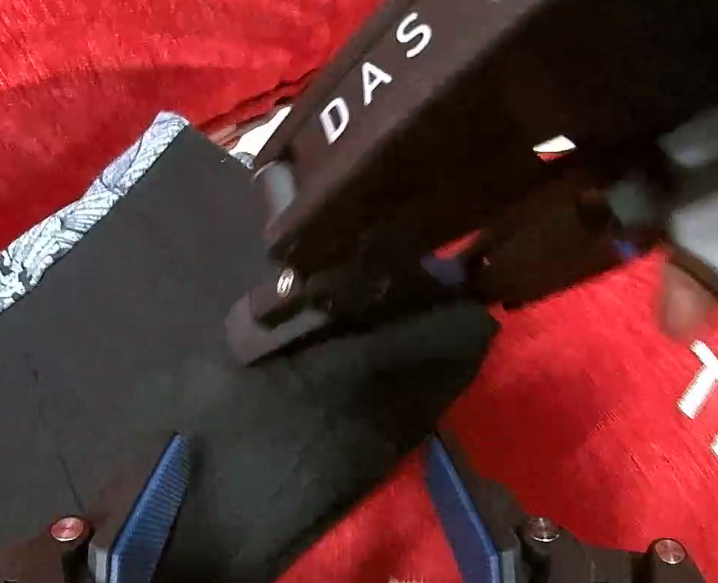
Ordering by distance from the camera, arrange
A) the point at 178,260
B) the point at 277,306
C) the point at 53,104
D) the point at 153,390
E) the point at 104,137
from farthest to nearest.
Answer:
the point at 104,137, the point at 53,104, the point at 178,260, the point at 153,390, the point at 277,306

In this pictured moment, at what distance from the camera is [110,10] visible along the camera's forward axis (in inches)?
7.20

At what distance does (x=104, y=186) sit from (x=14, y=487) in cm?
13.1

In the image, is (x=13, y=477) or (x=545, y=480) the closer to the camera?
(x=13, y=477)

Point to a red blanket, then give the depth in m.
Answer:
(18, 57), 0.165 m

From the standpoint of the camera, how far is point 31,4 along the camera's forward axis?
154mm

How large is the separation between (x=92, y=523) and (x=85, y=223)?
0.459 ft

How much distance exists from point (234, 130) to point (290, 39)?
7.5 cm

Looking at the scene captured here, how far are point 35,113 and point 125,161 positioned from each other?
8.2 cm

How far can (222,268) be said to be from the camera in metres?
0.153

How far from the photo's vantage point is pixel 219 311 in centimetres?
14.7

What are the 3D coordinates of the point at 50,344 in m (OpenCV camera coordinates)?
(-0.116, 0.019, 0.144)

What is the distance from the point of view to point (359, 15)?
0.937ft

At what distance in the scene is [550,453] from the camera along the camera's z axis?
167mm

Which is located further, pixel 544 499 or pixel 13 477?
pixel 544 499

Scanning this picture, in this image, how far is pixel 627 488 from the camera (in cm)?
15.6

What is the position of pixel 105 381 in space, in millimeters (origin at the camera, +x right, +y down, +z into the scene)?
(-86, 31, 137)

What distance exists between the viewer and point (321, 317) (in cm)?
11.1

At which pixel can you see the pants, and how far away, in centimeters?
[123,375], 13.8 centimeters
